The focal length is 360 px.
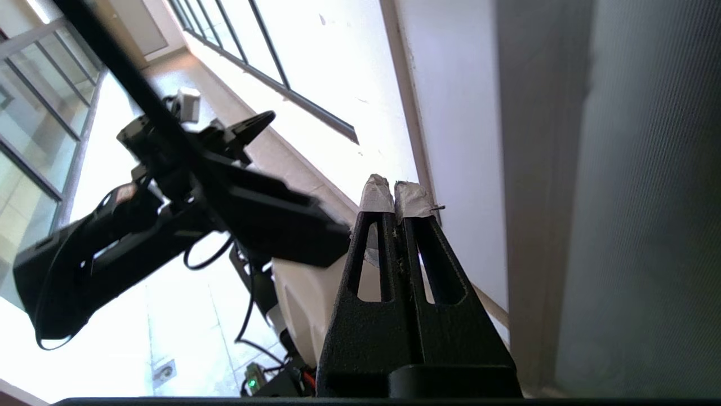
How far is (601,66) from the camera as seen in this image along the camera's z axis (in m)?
0.51

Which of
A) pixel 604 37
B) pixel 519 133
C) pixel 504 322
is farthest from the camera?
pixel 504 322

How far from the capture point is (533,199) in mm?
780

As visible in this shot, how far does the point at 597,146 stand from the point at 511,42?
229mm

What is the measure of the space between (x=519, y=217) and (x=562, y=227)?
0.390ft

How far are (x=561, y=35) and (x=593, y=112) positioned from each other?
0.13 meters

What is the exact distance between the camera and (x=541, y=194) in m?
0.75

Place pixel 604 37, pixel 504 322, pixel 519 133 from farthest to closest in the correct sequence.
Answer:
pixel 504 322 > pixel 519 133 > pixel 604 37

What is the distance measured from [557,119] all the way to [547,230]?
10.66 inches

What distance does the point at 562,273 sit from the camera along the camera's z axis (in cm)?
81.9

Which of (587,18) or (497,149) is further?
(497,149)

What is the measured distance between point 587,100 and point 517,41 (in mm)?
152

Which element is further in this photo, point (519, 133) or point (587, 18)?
point (519, 133)

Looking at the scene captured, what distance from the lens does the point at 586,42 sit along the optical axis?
1.693ft

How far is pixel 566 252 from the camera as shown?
2.539 feet

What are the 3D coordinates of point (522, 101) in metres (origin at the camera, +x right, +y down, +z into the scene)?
(0.298, -0.190, 0.670)

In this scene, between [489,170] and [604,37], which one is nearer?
[604,37]

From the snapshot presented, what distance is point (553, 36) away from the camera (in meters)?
0.56

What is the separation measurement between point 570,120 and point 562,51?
116 millimetres

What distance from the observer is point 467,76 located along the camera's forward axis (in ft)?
2.50

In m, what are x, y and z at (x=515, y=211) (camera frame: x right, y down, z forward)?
(0.363, 0.018, 0.854)

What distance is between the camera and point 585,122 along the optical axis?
580 millimetres

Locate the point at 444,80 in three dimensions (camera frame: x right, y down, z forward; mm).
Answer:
(190, -283, 836)
